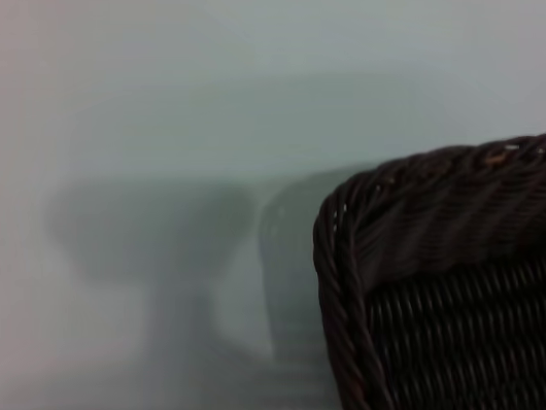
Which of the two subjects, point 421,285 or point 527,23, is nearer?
point 421,285

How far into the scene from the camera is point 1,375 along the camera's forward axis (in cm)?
29.6

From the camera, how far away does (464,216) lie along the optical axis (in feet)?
1.041

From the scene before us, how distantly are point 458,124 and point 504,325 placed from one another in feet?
0.432

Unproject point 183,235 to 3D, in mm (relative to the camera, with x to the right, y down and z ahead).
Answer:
(-49, 17, 342)

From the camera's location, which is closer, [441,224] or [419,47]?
[441,224]

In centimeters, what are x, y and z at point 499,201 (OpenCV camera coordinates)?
(11.0, -0.2, 31.5)

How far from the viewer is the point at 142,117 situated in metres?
0.368

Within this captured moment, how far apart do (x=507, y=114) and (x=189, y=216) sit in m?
0.222

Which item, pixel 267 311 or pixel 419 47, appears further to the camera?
pixel 419 47

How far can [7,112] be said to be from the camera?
0.352m

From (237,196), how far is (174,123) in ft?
0.195

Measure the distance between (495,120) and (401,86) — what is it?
64 millimetres

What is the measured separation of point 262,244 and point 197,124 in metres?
0.084

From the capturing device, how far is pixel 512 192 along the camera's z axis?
1.015 ft

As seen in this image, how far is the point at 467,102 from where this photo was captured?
0.418m

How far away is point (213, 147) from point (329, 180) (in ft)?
0.233

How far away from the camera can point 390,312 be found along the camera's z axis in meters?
0.340

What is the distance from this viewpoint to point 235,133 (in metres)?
0.375

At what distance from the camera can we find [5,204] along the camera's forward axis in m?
0.330

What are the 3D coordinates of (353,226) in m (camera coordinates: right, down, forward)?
(0.033, 0.009, 0.256)
